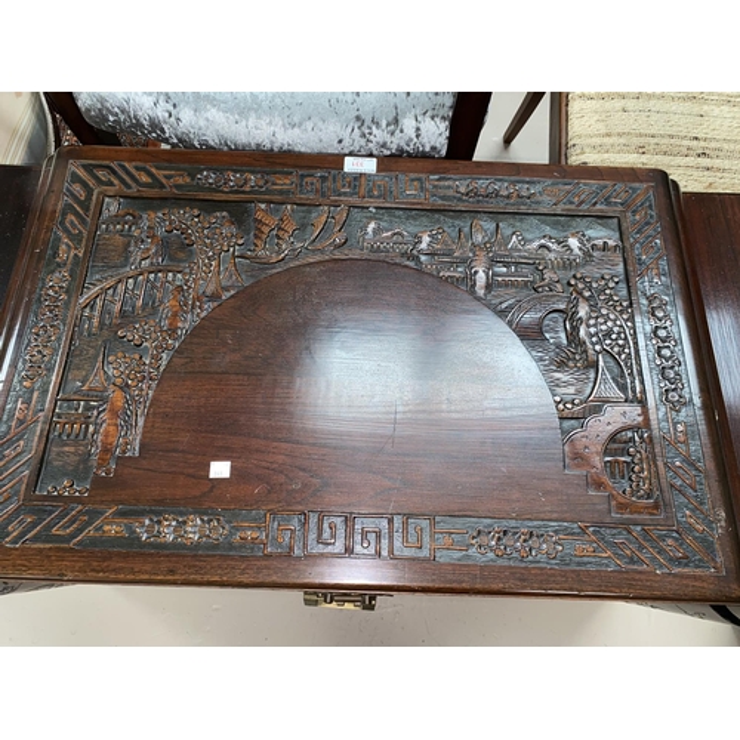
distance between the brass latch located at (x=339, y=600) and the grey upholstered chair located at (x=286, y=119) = 0.735 m
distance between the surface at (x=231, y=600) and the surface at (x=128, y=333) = 0.571 m
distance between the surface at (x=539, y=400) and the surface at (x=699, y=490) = 0.213 m
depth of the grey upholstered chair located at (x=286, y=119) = 1.203 m
